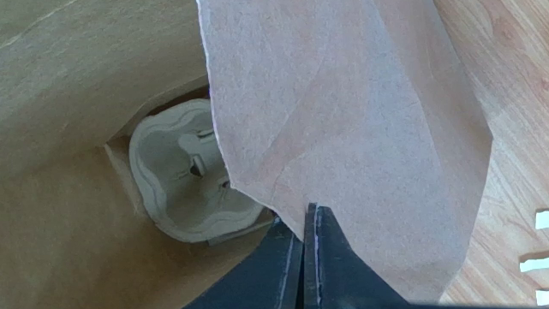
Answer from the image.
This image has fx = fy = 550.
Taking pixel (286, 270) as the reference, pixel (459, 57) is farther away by 30.1 cm.
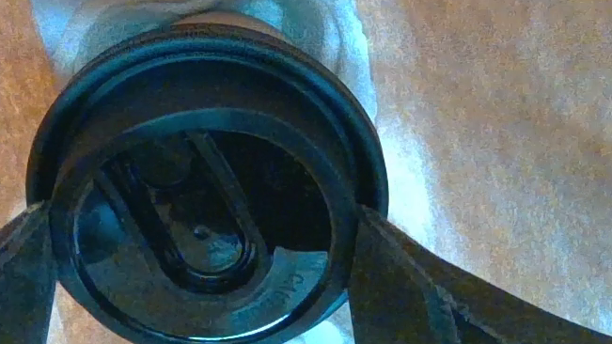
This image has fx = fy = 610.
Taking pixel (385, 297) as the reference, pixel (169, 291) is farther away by 2.2 cm.
